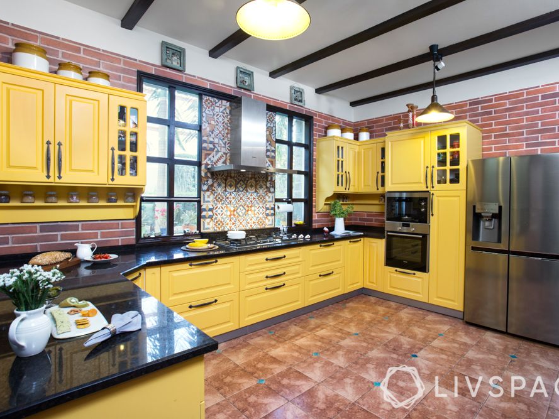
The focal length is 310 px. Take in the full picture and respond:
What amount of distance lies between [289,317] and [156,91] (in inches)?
104

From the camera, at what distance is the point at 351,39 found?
2836mm

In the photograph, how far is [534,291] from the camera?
9.06 ft

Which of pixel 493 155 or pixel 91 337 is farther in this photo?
pixel 493 155

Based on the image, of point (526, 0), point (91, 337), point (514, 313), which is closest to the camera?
point (91, 337)

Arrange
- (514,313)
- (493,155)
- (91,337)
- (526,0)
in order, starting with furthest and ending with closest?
1. (493,155)
2. (514,313)
3. (526,0)
4. (91,337)

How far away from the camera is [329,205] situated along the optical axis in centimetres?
441

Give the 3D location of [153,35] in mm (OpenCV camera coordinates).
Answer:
(-1142, -1587, 2865)

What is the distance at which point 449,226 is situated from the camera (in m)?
3.36

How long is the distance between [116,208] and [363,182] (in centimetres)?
312

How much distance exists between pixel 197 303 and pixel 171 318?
1.41 meters

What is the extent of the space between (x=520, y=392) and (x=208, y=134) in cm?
333

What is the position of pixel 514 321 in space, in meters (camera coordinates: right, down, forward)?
(2.23, 1.07, 2.87)

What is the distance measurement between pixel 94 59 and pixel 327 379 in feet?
10.0

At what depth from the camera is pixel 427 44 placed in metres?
2.91

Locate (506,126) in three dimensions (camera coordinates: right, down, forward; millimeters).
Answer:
(2552, -933, 3399)

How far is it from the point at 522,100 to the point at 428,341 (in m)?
2.76

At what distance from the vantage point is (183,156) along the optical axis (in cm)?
314

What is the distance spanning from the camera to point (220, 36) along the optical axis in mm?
2917

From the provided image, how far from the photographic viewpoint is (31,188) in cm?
224

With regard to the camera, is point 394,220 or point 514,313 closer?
point 514,313

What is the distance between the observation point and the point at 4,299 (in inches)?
56.8

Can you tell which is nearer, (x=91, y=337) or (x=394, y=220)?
(x=91, y=337)
